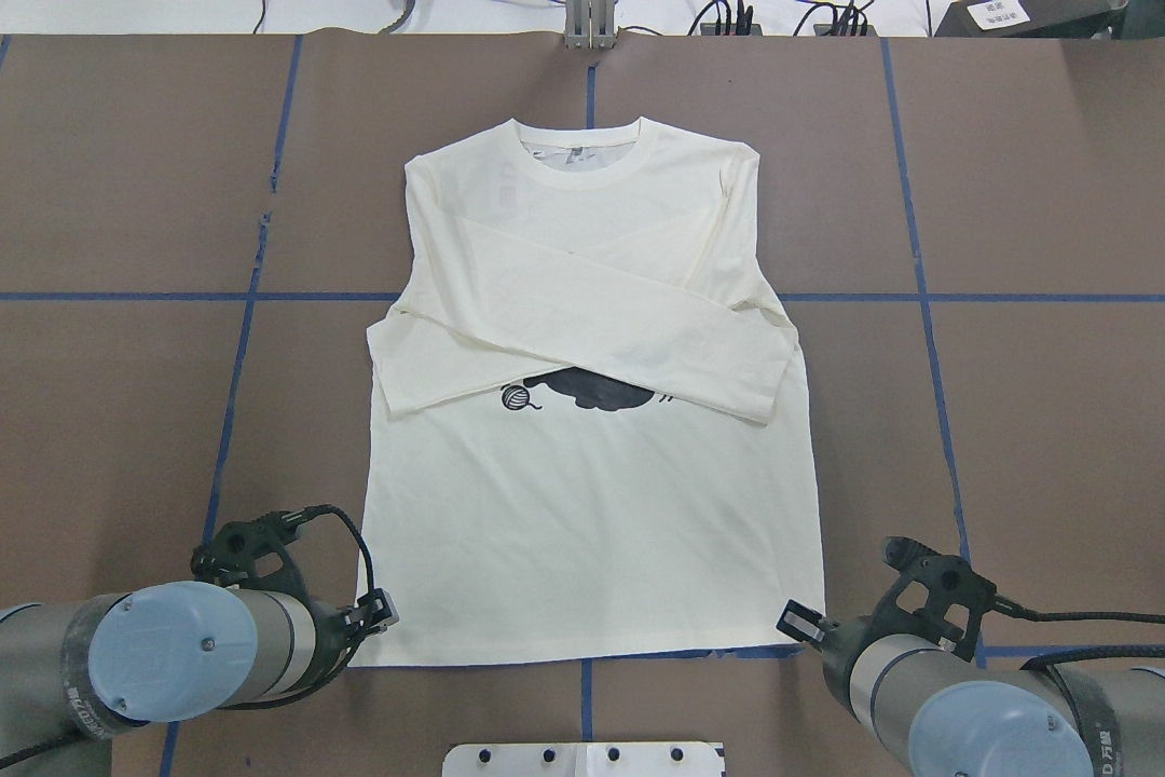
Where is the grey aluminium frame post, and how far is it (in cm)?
(589, 24), 99.0 cm
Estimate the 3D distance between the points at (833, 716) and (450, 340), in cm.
57.0
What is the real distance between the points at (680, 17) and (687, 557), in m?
0.865
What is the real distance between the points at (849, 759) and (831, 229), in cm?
59.6
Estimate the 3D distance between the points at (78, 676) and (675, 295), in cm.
65.4
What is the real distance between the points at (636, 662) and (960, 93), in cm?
84.9
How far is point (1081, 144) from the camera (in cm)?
98.4
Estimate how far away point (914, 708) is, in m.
0.429
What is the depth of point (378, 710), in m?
0.737
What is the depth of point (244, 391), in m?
0.853
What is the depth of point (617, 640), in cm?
75.9
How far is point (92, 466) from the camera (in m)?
0.820
